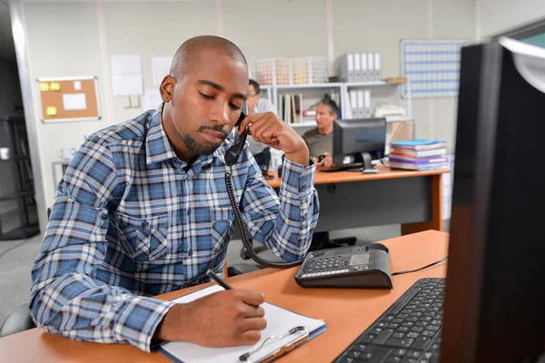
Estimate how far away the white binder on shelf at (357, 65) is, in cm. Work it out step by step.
Opposite edges: (357, 52), (357, 81)
Real size ≈ 32.7 cm
Apparent size = 81 - 52 = 29 px
Focal length ≈ 400 px
Distance from the camera = focal length · real size / apparent size = 400 · 32.7 / 29 = 451.0 cm
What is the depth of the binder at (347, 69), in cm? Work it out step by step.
Opposite edges: (345, 53), (347, 81)
Real size ≈ 32.2 cm
Apparent size = √((347 - 345)² + (81 - 53)²) = 28 px
Distance from the camera = focal length · real size / apparent size = 400 · 32.2 / 28 = 460.0 cm
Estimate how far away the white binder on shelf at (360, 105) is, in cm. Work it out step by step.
Opposite edges: (360, 90), (360, 117)
Real size ≈ 32.0 cm
Apparent size = 117 - 90 = 27 px
Distance from the camera = focal length · real size / apparent size = 400 · 32.0 / 27 = 474.1 cm
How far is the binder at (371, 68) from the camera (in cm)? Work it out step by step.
Opposite edges: (370, 52), (370, 80)
Real size ≈ 33.0 cm
Apparent size = 80 - 52 = 28 px
Distance from the camera = focal length · real size / apparent size = 400 · 33.0 / 28 = 471.4 cm
